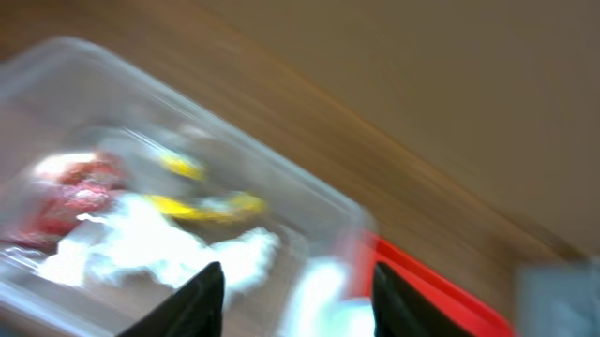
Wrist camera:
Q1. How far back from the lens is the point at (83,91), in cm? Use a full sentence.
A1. The distance from the camera to the point at (83,91) is 31.2 centimetres.

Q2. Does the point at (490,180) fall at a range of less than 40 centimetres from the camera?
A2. No.

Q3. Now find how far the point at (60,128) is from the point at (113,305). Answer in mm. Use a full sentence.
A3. The estimated distance from the point at (60,128) to the point at (113,305) is 190 millimetres.

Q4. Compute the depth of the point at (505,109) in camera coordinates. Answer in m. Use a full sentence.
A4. The estimated depth of the point at (505,109) from the camera is 0.386 metres.

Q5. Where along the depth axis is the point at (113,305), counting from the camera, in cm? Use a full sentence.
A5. Relative to the camera, the point at (113,305) sits at a depth of 27.2 centimetres.

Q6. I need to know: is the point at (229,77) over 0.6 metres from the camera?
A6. No.

